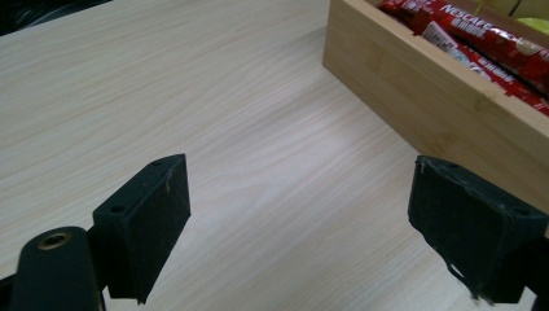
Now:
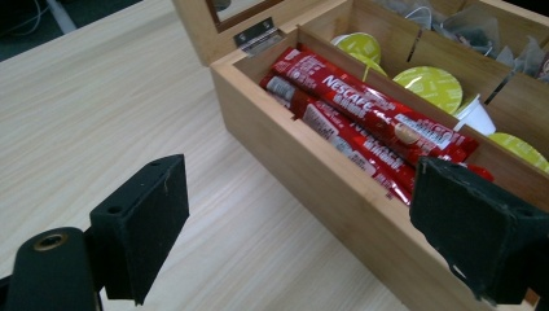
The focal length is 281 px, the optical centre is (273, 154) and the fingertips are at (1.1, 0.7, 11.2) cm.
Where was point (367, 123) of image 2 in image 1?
[485, 41]
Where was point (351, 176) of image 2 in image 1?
[471, 79]
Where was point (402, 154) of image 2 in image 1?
[515, 70]
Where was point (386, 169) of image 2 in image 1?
[499, 80]
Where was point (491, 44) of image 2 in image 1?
out of view
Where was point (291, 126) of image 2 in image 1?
[412, 40]
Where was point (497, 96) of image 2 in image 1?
out of view
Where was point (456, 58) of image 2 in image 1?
out of view
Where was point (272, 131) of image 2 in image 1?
[388, 48]
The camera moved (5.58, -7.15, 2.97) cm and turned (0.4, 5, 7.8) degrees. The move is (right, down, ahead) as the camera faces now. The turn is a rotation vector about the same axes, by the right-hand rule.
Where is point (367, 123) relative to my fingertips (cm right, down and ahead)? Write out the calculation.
Same point in image 1: (485, 41)
Lens distortion: small
With the camera's turn undone = (485, 41) rotated by (-0.4, -5, -7.8) degrees = (433, 25)
Shift in y = 25 - 123 = -98 px
Pixels from centre = 25 - 154 = -129 px
Depth = (focal length × move down - pixels from centre × move ahead) / shift = (281 × (-7.15) - (-129) × 2.97) / (-98) = (-2009.15 - (-383.13)) / (-98) = -1626.02 / (-98) = 16.6 cm
Right of the camera = (x - centre x) × depth / focal length = (367 - 273) × 16.6 / 281 = 5.6 cm
Down from the camera = (y - centre y) × depth / focal length = (123 - 154) × 16.6 / 281 = -1.8 cm
From the fingertips = (right, down, depth) - fingertips = (5.6, -1.8, 16.6) - (1.1, 0.7, 11.2) = (4.5, -2.5, 5.4) cm
Between the fingers? no
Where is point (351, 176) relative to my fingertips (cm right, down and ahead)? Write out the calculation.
Same point in image 1: (471, 79)
Lens distortion: small
With the camera's turn undone = (471, 79) rotated by (-0.4, -5, -7.8) degrees = (425, 62)
Shift in y = 62 - 176 = -114 px
Pixels from centre = 62 - 154 = -92 px
Depth = (focal length × move down - pixels from centre × move ahead) / shift = (281 × (-7.15) - (-92) × 2.97) / (-114) = (-2009.15 - (-273.24)) / (-114) = -1735.91 / (-114) = 15.2 cm
Right of the camera = (x - centre x) × depth / focal length = (351 - 273) × 15.2 / 281 = 4.2 cm
Down from the camera = (y - centre y) × depth / focal length = (176 - 154) × 15.2 / 281 = 1.2 cm
From the fingertips = (right, down, depth) - fingertips = (4.2, 1.2, 15.2) - (1.1, 0.7, 11.2) = (3.1, 0.5, 4.0) cm
Between the fingers? no
